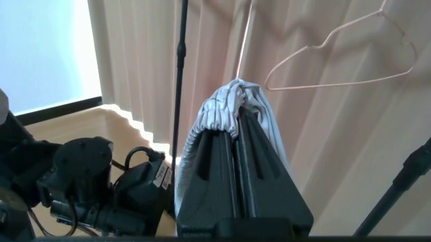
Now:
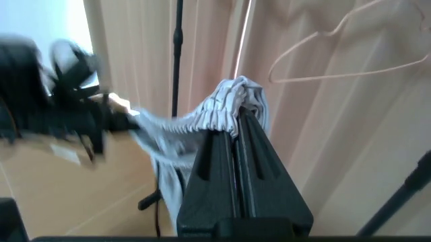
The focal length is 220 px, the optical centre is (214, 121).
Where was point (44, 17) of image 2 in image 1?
[52, 32]
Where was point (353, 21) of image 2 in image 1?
[343, 36]
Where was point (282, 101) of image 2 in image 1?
[280, 110]
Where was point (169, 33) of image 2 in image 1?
[173, 47]
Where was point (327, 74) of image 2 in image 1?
[321, 84]
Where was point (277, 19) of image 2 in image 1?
[273, 35]
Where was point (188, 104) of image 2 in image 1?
[191, 114]
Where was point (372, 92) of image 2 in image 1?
[362, 101]
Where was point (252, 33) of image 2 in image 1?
[250, 47]
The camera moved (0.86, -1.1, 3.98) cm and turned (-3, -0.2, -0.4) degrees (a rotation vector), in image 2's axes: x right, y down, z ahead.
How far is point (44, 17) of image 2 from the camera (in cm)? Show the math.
Match in image 1: (52, 32)
Lens distortion: small
With the camera's turn undone = (52, 32) rotated by (3, 0.2, 0.4) degrees = (50, 17)
Shift in x = 50 - 44 = 6 px, too small to triangulate
Depth ≈ 129.3 cm
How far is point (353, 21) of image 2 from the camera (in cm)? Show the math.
Match in image 1: (343, 36)
Lens distortion: small
With the camera's turn undone = (343, 36) rotated by (3, 0.2, 0.4) degrees = (348, 23)
Shift in x = 348 - 353 = -5 px, too small to triangulate
Depth ≈ 52.3 cm
